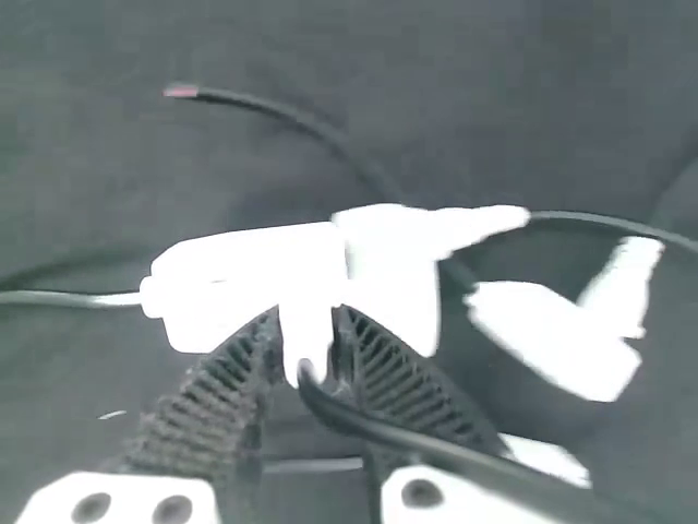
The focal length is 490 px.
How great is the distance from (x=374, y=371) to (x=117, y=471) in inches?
1.97

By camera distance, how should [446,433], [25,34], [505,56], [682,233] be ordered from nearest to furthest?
[446,433], [25,34], [505,56], [682,233]

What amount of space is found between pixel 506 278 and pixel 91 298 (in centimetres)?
15.0

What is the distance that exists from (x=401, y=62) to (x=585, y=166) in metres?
0.080

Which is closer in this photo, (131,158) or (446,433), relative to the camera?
(446,433)

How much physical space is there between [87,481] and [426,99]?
147mm

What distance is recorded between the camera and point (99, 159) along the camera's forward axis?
15.9cm

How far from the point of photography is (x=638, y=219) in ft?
0.638

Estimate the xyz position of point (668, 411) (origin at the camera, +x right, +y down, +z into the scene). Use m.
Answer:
(0.142, 0.068, 0.217)

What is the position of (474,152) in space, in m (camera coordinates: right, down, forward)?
(0.047, -0.037, 0.177)

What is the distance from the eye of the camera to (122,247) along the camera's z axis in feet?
0.539

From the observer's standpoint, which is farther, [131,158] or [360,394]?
[131,158]

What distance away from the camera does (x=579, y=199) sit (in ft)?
0.618

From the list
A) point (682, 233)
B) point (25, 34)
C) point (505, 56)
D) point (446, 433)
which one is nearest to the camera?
point (446, 433)

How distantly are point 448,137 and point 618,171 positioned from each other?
0.070m

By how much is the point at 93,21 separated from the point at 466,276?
0.151 meters

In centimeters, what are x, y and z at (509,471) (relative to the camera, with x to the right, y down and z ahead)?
(2.5, 3.3, 7.5)

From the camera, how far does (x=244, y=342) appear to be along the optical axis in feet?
0.373

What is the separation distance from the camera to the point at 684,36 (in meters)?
0.183

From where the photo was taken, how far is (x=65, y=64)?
6.01 inches

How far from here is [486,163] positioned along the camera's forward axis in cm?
17.9

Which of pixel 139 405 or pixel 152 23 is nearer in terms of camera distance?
pixel 152 23

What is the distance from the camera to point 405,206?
0.176 meters
